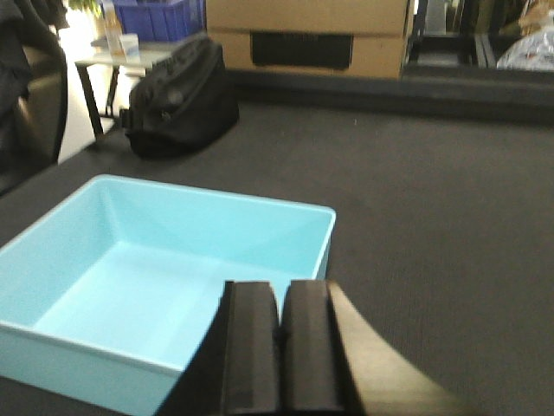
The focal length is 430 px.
The long cardboard box from the black bag, distance?
[A] 9 cm
[B] 42 cm
[C] 19 cm
[D] 4 cm
=> [B] 42 cm
What's farther from the viewpoint: the black bag or the long cardboard box?
[A] the black bag
[B] the long cardboard box
=> [B] the long cardboard box
will need to grip the black bag, how wide is it
[A] 19 cm
[B] 31 cm
=> [A] 19 cm
